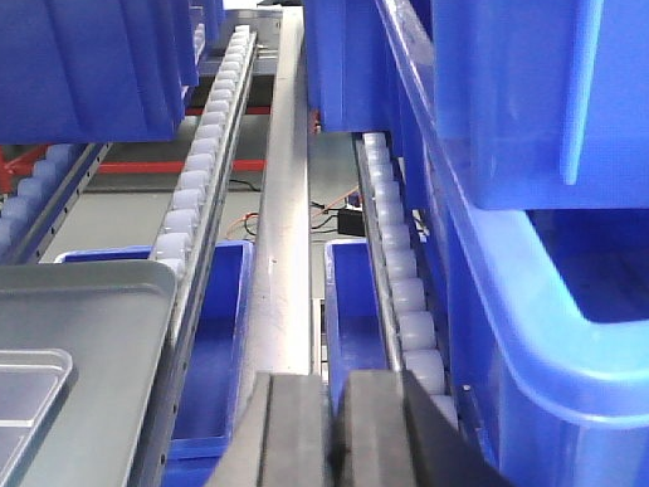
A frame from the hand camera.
From the viewpoint of this photo, the spot at (x=543, y=359) is 16 cm away.
Out of the spot at (x=193, y=201) and the spot at (x=542, y=301), the one further from the camera is the spot at (x=193, y=201).
The nearer to the camera, of the spot at (x=112, y=312) and the spot at (x=230, y=128), is the spot at (x=112, y=312).
